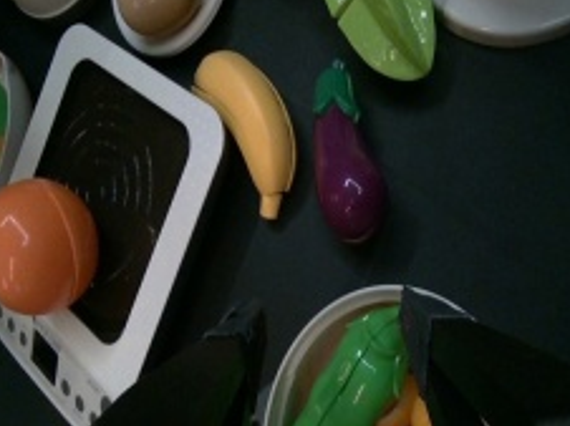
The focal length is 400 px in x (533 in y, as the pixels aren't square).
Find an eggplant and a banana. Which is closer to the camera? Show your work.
Eggplant: pixel (344, 177), depth ≈ 20.5 cm
Banana: pixel (243, 122), depth ≈ 23.9 cm
Compare the depths: 20.5 < 23.9
Answer: eggplant
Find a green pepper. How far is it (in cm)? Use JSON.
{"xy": [382, 1], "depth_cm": 21.0}
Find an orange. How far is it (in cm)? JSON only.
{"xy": [36, 243], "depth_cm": 21.3}
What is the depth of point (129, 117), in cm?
25.9
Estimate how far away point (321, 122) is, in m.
0.221
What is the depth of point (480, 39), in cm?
21.8
